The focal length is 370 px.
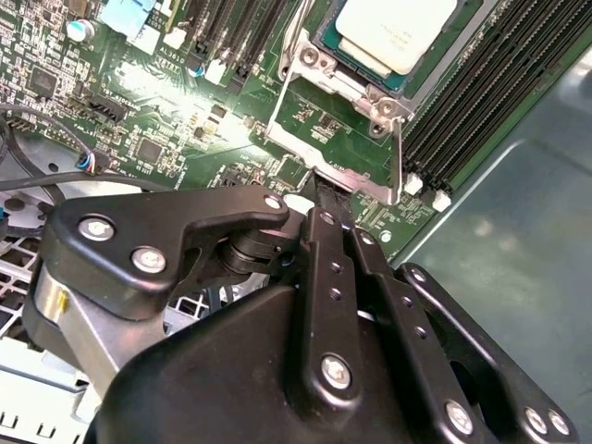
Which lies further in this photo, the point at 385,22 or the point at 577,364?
the point at 385,22

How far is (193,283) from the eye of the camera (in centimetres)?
9.9

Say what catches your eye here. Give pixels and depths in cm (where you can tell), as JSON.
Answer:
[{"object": "cpu", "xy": [397, 32], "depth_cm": 16.4}, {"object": "wire lever", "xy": [400, 156]}, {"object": "cover", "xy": [324, 165]}]

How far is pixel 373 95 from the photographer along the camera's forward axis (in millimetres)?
182

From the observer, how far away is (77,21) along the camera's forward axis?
0.529 ft

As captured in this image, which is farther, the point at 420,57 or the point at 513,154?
the point at 513,154

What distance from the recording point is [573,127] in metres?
0.166

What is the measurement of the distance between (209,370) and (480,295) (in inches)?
5.91

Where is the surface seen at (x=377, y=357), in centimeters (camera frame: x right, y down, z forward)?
(1.8, 3.0, 8.1)

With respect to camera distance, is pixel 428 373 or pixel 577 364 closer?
pixel 428 373

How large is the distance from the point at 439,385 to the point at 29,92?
0.723 ft

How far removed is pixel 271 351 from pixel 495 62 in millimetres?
179

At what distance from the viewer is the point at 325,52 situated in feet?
0.564

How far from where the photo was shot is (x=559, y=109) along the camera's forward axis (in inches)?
6.98

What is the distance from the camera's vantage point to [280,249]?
0.382ft

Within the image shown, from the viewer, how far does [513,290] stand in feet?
0.512

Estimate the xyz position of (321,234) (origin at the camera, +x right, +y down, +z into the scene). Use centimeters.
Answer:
(0.8, 0.4, 11.0)

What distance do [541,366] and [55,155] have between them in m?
0.261
